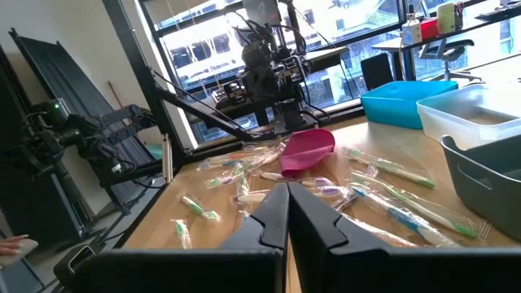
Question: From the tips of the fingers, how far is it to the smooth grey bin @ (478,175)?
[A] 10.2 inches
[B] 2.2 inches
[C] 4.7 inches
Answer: A

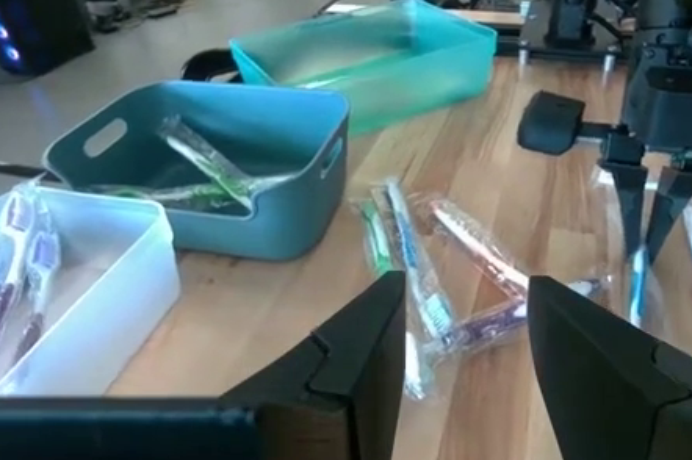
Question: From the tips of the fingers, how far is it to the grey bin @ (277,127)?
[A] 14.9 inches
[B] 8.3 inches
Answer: A

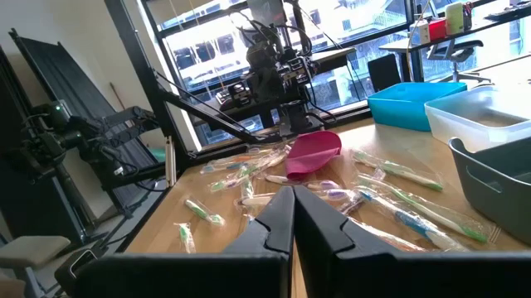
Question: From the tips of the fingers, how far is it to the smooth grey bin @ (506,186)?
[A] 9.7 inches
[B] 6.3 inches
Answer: A

